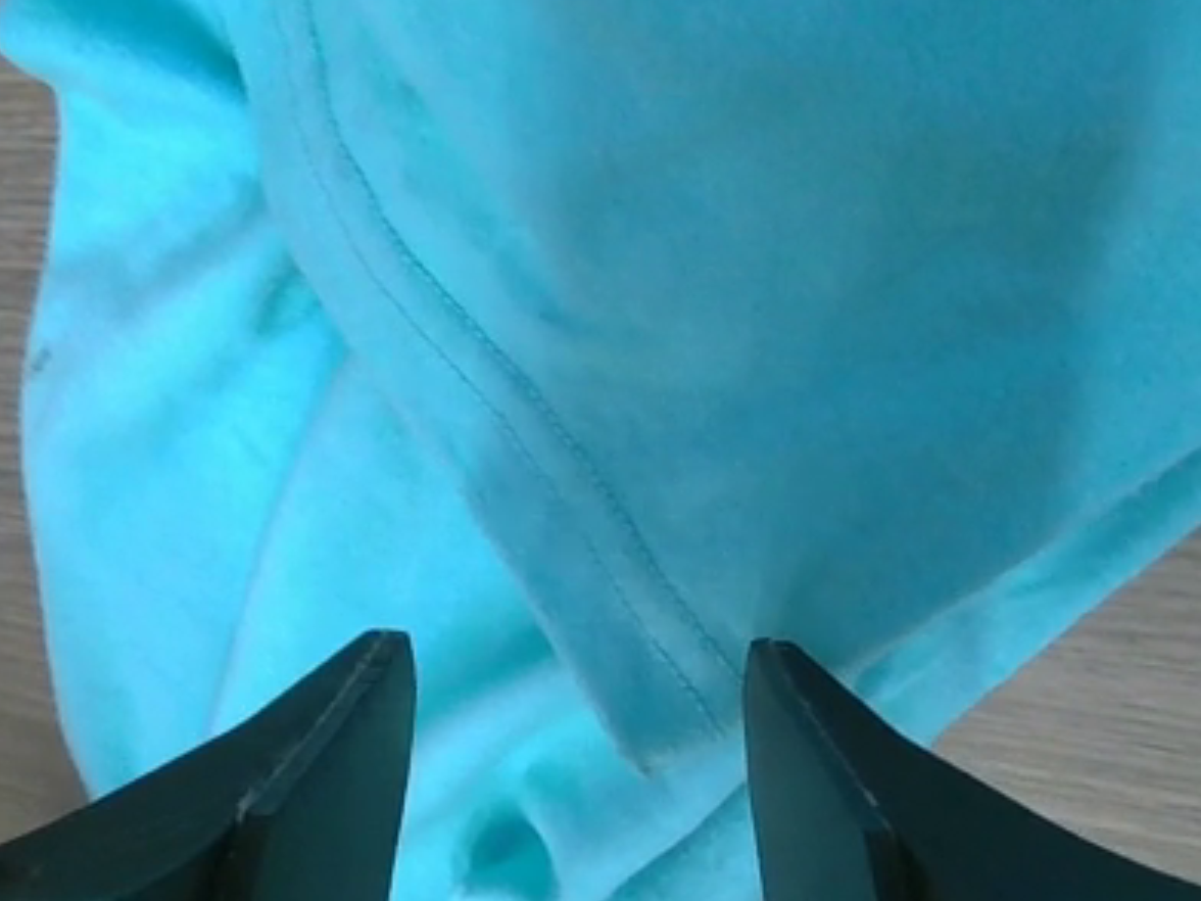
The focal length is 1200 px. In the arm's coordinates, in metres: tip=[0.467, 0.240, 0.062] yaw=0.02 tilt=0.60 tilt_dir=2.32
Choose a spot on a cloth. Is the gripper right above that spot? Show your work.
Cloth: at (644, 225)
Going straight down, the gripper lands at: (595, 630)
Error right in the picture ≈ 0.005 m
Error up in the picture ≈ 0.052 m
Picture right, in the arm's axes = (cos(yaw), sin(yaw)) = (cos(0.02), sin(0.02)) = (1.000, 0.020)
Picture up, in the arm's axes = (-sin(yaw), cos(yaw)) = (-0.020, 1.000)
Move = error right × picture right + error up × picture up = 0.005 × (1.000, 0.020) + 0.052 × (-0.020, 1.000) = (0.004, 0.052) m
New position = tip + move = (0.467, 0.240) + (0.004, 0.052) = (0.471, 0.292) m
Length of the move = √(0.004² + 0.052²) = 0.052 m
Lined up (within 0.02 m)? 0.052 ≥ 0.02, so no
